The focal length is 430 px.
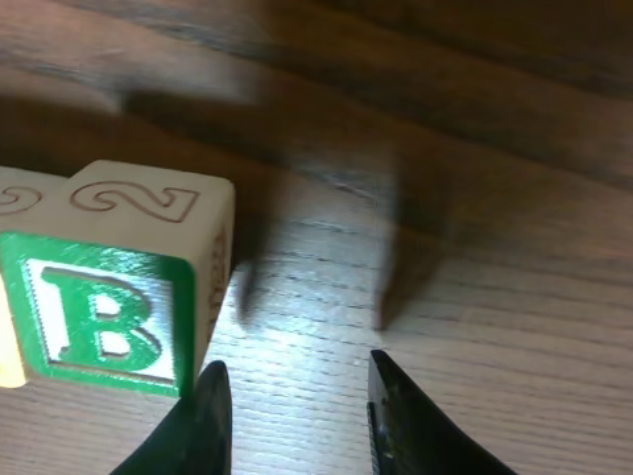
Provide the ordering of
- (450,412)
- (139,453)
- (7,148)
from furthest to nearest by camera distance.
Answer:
(450,412) > (7,148) > (139,453)

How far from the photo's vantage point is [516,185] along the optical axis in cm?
8.5

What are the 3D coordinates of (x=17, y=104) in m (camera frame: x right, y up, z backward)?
(-0.058, 0.026, -0.078)

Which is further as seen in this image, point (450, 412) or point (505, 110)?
point (450, 412)

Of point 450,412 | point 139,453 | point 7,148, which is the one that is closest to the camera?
point 139,453

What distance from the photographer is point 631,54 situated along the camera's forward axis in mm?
73

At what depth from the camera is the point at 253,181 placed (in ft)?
0.281

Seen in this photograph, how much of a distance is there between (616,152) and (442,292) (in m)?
0.042

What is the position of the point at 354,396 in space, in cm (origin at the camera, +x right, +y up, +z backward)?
(1.0, -4.3, -11.6)

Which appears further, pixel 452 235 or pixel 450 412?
pixel 450 412

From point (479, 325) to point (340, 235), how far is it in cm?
4.0

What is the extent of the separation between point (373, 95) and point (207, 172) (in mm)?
35

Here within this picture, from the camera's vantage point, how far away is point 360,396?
11.6 centimetres

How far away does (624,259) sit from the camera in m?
0.092

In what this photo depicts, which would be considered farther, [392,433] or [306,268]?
[306,268]

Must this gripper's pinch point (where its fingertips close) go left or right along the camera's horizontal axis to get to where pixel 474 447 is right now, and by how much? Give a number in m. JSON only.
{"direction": "right", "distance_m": 0.029}

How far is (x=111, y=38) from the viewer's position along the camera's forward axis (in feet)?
0.238

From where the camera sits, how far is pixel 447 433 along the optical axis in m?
0.063

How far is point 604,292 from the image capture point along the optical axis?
0.097 m

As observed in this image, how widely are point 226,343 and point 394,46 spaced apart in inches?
3.07

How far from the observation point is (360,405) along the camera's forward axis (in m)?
0.118

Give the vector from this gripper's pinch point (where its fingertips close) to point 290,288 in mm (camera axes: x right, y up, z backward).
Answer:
(1, 23, -4)

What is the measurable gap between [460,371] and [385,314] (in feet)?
0.087

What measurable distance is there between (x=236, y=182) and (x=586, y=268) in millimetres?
75

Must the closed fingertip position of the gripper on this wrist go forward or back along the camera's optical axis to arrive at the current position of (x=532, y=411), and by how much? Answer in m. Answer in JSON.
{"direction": "forward", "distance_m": 0.021}

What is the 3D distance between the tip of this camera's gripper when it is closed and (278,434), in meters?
0.039

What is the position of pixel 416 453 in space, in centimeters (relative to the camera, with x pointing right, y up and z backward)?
(1.4, -3.1, -6.2)
